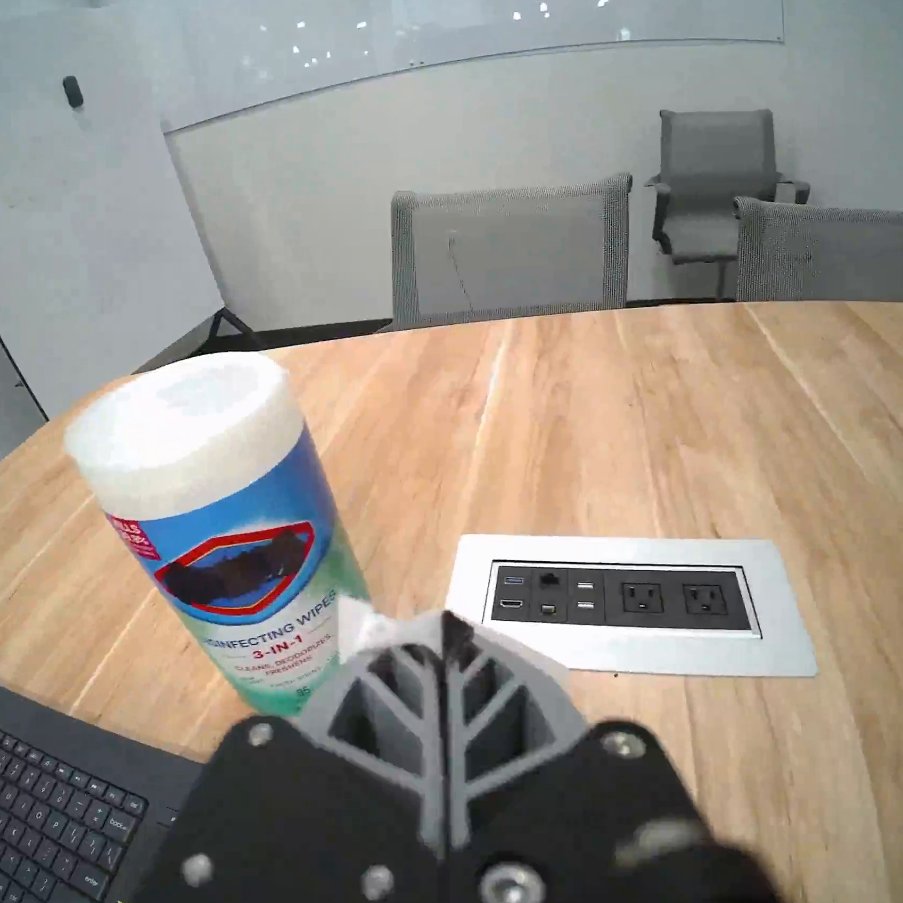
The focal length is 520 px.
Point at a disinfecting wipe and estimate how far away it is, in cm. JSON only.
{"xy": [197, 455], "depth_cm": 20.2}
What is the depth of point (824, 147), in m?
1.804
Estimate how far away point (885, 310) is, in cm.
66.9
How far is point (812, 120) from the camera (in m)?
1.758
